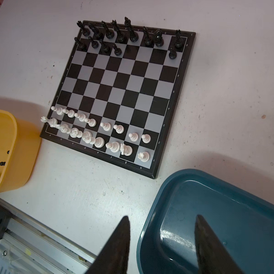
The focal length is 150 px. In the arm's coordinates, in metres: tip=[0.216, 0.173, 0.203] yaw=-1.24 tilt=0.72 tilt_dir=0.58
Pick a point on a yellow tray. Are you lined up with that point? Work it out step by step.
Yellow tray: at (25, 146)
Where the gripper would land if it went straight down: (181, 190)
Offset right in the picture ≈ -0.317 m
Offset up in the picture ≈ 0.081 m
Picture right, in the arm's axes = (cos(yaw), sin(yaw)) = (cos(-1.24), sin(-1.24)) = (0.325, -0.946)
Picture up, in the arm's axes = (-sin(yaw), cos(yaw)) = (0.946, 0.325)
Move = offset right * picture right + offset up * picture up = -0.317 * (0.325, -0.946) + 0.081 * (0.946, 0.325) = (-0.026, 0.326) m
New position = tip + move = (0.216, 0.173) + (-0.026, 0.326) = (0.190, 0.499) m
Distance to move = sqrt((-0.026)^2 + 0.326^2) = 0.327 m
Lined up (within 0.02 m)? 0.327 >= 0.02, so no
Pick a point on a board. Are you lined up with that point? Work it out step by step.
Board: at (120, 87)
Where the gripper would land if it went straight down: (181, 190)
Offset right in the picture ≈ -0.119 m
Offset up in the picture ≈ 0.194 m
Picture right, in the arm's axes = (cos(yaw), sin(yaw)) = (cos(-1.24), sin(-1.24)) = (0.325, -0.946)
Picture up, in the arm's axes = (-sin(yaw), cos(yaw)) = (0.946, 0.325)
Move = offset right * picture right + offset up * picture up = -0.119 * (0.325, -0.946) + 0.194 * (0.946, 0.325) = (0.145, 0.176) m
New position = tip + move = (0.216, 0.173) + (0.145, 0.176) = (0.361, 0.349) m
Distance to move = sqrt(0.145^2 + 0.176^2) = 0.228 m
Lined up (within 0.02 m)? 0.228 >= 0.02, so no
